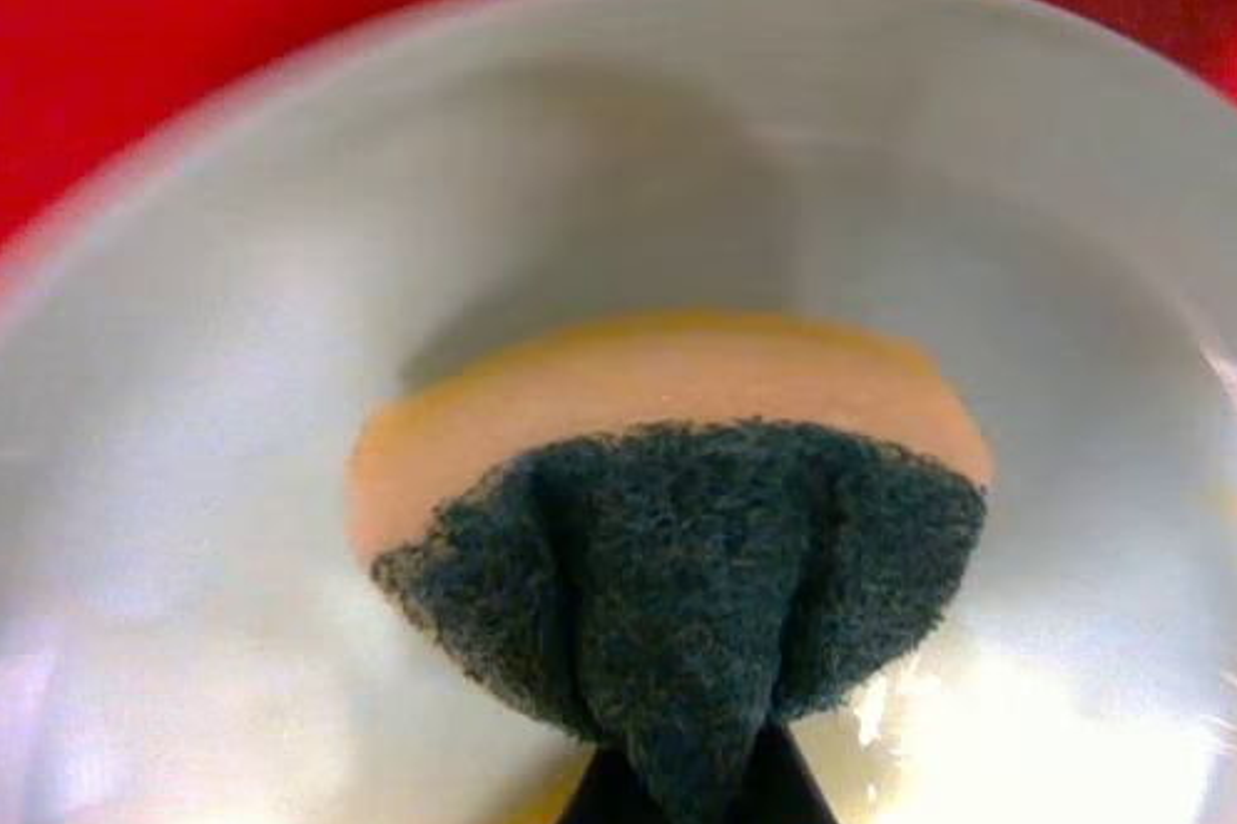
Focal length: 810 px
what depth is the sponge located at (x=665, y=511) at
about 0.081 m
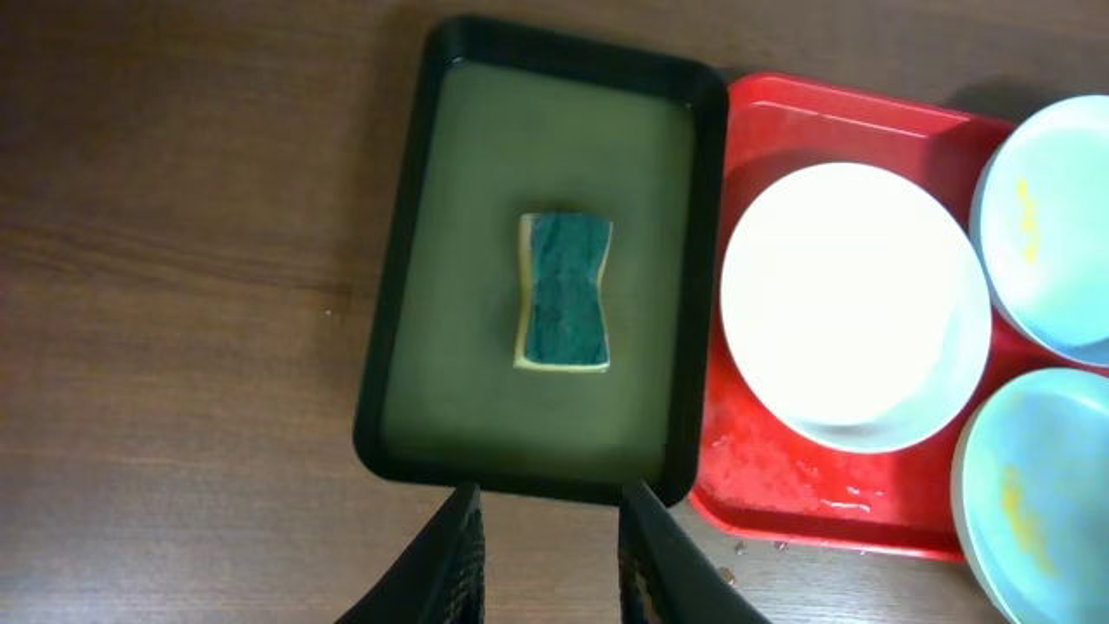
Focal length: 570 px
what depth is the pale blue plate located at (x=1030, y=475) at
about 0.372 m
